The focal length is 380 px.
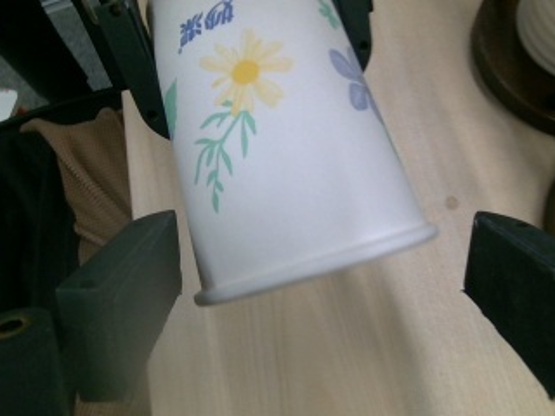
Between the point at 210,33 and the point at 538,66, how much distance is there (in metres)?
0.160

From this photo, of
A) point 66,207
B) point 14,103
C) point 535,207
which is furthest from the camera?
point 14,103

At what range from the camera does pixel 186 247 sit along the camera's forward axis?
0.181 meters

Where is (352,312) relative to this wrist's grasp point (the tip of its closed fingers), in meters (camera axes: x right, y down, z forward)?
(0.020, 0.039, 0.048)

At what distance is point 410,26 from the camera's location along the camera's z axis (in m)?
0.197

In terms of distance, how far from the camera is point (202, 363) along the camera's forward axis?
16.4 centimetres

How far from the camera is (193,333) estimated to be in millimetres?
169

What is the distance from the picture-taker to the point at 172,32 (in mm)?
92

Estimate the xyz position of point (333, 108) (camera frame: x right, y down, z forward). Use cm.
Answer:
(1.2, -2.1, 7.9)

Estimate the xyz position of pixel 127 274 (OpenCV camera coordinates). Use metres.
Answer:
(-0.026, 0.012, 0.066)

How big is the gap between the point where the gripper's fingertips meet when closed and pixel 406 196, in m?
0.038

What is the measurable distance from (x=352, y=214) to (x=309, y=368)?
10.9cm

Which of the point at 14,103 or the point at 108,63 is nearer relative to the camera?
the point at 108,63

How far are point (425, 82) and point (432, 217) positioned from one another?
7.0 centimetres

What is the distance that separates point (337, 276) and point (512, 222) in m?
0.092

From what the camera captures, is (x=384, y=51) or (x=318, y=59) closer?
(x=318, y=59)

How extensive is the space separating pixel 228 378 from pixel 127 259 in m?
0.112

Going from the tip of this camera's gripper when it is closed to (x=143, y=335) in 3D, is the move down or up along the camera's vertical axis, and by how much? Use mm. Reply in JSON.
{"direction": "down", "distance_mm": 18}

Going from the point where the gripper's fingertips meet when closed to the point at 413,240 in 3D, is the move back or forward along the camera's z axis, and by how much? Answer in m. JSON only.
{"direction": "back", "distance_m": 0.040}

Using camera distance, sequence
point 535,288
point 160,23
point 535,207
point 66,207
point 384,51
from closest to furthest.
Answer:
point 535,288
point 160,23
point 535,207
point 384,51
point 66,207

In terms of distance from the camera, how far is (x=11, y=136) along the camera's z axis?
0.305m

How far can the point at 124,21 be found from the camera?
9.4 centimetres

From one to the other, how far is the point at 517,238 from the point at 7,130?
40.7 cm

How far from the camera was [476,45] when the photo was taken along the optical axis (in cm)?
18.2

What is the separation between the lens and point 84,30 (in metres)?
1.140

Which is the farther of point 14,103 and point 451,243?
point 14,103

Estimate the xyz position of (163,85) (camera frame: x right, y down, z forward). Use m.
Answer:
(-0.028, -0.031, 0.095)
